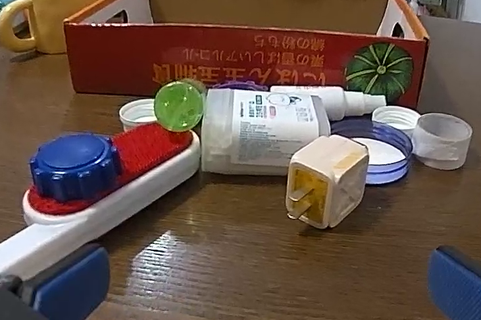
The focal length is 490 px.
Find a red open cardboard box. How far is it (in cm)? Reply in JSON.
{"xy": [247, 61], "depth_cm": 41.1}
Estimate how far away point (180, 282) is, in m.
0.241
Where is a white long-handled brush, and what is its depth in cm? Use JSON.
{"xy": [85, 219], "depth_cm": 24.5}
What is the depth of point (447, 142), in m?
0.335
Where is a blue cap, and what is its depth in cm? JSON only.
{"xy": [75, 166], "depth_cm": 24.8}
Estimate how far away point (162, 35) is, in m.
0.407
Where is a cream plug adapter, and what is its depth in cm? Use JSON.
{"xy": [326, 179], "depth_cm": 26.6}
